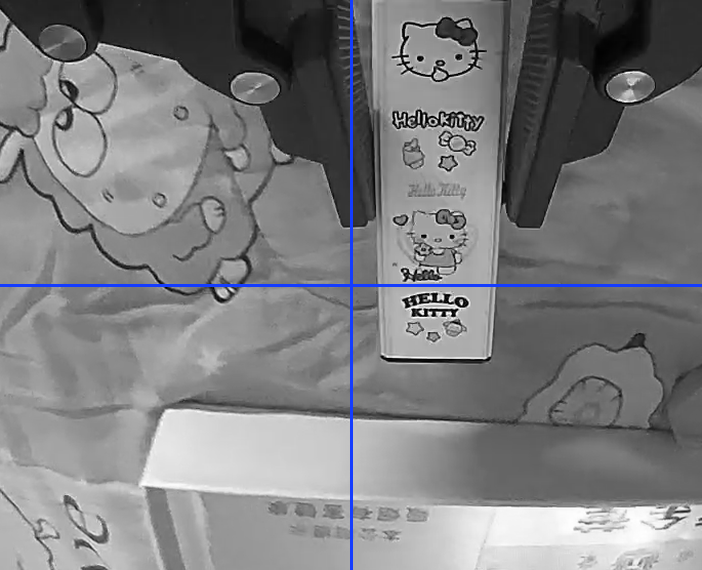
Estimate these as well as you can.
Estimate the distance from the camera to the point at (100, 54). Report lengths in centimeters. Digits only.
13.4
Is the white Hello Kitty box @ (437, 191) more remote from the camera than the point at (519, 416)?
No
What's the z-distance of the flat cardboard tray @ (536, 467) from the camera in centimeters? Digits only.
17.2
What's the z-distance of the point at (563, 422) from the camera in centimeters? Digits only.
18.9
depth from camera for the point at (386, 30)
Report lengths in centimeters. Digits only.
10.8
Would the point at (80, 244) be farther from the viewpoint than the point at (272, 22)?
Yes
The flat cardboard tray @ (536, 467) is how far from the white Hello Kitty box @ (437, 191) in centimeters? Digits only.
9.5
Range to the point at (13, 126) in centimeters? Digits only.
14.3
